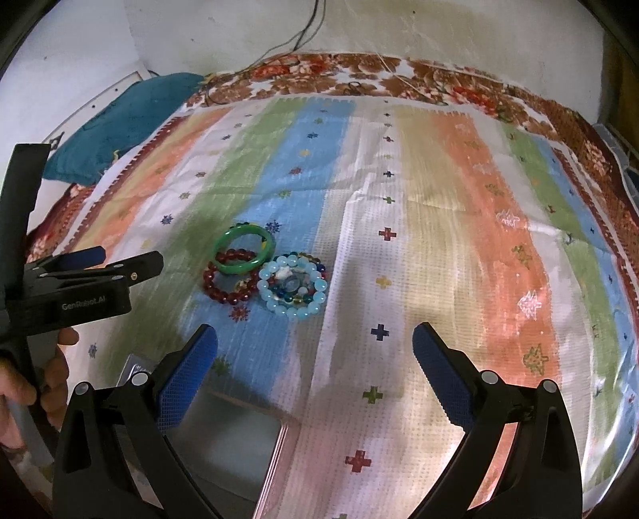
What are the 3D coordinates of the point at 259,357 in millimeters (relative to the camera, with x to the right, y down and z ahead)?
(-55, 89, 210)

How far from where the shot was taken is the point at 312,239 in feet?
0.923

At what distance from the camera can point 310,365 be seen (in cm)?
20.3

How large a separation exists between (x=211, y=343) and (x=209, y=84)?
3.291 ft

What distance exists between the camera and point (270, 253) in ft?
0.903

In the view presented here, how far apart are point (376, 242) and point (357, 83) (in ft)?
1.927

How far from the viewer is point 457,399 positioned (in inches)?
2.57

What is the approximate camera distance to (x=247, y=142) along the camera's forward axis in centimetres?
43.2

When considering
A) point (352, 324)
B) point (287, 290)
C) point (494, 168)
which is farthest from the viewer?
point (494, 168)

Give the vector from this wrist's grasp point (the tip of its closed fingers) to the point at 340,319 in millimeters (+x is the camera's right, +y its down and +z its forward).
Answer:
(19, 18, 94)

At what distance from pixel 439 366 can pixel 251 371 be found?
0.172 metres

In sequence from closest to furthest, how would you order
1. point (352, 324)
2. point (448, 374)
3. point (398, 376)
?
point (448, 374) → point (398, 376) → point (352, 324)

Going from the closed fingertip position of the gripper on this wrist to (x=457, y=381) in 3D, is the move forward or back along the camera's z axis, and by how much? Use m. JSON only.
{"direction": "back", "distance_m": 0.061}

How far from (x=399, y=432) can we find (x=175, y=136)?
763 mm

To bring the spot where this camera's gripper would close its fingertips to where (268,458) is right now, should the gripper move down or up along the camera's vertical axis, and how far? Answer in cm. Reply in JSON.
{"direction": "down", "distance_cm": 8.2}

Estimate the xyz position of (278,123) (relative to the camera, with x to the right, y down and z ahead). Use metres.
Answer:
(-0.088, -0.298, 0.467)

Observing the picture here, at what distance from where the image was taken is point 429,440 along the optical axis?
0.147 meters

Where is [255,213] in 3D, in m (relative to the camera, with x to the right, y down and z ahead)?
(-0.086, -0.063, 0.318)

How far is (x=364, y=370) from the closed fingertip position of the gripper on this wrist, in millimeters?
93

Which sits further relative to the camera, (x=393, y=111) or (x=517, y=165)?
(x=393, y=111)

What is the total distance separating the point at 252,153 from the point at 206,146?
13.7cm

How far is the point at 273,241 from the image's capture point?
0.286 metres

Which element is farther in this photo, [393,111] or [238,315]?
[393,111]

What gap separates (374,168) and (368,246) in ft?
0.492

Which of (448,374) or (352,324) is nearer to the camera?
(448,374)

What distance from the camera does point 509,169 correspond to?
0.348m

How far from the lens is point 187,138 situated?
49.7 cm
